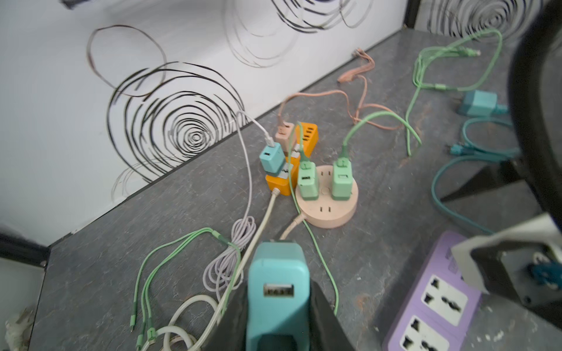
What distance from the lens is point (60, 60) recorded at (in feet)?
1.10

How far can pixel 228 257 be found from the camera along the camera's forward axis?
0.31m

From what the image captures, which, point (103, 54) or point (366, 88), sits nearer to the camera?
point (103, 54)

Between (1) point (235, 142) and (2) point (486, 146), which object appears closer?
(2) point (486, 146)

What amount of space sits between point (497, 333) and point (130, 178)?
2.255 feet

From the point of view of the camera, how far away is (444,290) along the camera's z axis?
21.7cm

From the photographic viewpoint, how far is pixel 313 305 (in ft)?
0.25

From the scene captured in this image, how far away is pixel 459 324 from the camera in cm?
19.9

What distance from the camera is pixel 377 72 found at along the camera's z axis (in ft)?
1.73

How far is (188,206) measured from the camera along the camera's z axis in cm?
41.4

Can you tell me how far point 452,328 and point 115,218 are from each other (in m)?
0.60

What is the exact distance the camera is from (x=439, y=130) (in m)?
0.38

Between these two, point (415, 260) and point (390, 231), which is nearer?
point (415, 260)

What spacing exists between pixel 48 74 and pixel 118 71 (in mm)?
98

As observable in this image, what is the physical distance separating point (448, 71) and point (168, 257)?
71.3 centimetres

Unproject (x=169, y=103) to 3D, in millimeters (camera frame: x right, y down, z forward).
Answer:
(-252, -162, 453)

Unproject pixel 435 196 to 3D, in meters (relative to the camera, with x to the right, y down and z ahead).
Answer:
(0.241, 0.026, 0.302)

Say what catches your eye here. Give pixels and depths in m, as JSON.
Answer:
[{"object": "round pink socket hub", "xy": [326, 209], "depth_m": 0.305}, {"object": "teal block-shaped charger plug", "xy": [278, 292], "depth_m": 0.081}, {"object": "orange power block", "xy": [310, 138], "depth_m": 0.400}]
